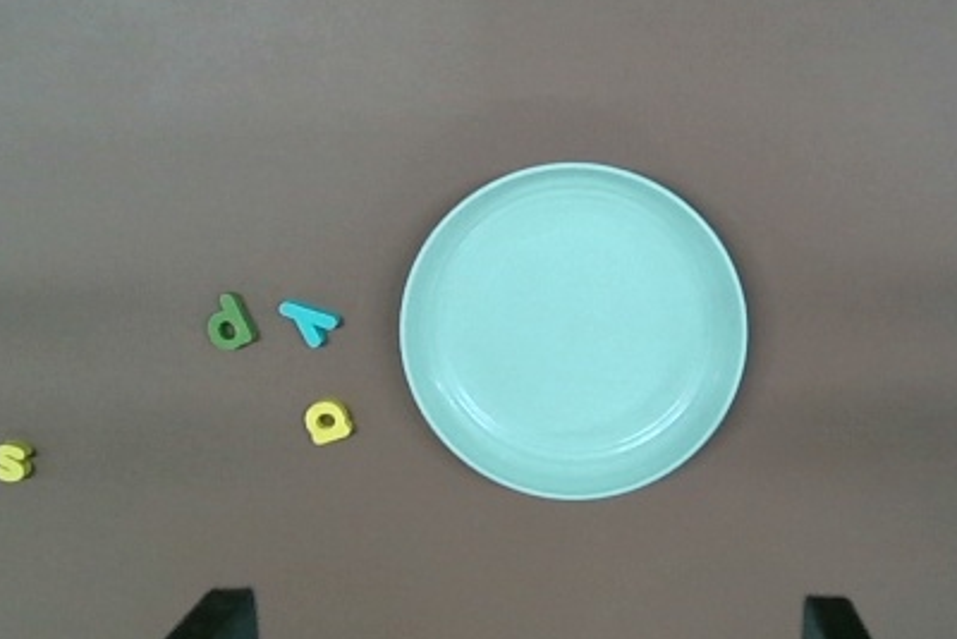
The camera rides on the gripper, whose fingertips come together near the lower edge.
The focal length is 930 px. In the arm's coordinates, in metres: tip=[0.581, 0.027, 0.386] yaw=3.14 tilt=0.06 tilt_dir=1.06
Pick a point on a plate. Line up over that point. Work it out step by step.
Plate: at (575, 309)
Spot straight below the gripper: (593, 271)
Offset right in the picture ≈ -0.011 m
Offset up in the picture ≈ -0.023 m
Picture right, in the arm's axes = (cos(yaw), sin(yaw)) = (cos(3.14), sin(3.14)) = (-1.000, 0.002)
Picture up, in the arm's axes = (-sin(yaw), cos(yaw)) = (-0.002, -1.000)
Move = offset right × picture right + offset up × picture up = -0.011 × (-1.000, 0.002) + (-0.023) × (-0.002, -1.000) = (0.011, 0.023) m
Goal = tip + move = (0.581, 0.027) + (0.011, 0.023) = (0.592, 0.050) m
Distance to move = √(0.011² + 0.023²) = 0.025 m
Lined up to begin with (within 0.02 m)? 0.025 ≥ 0.02, so no
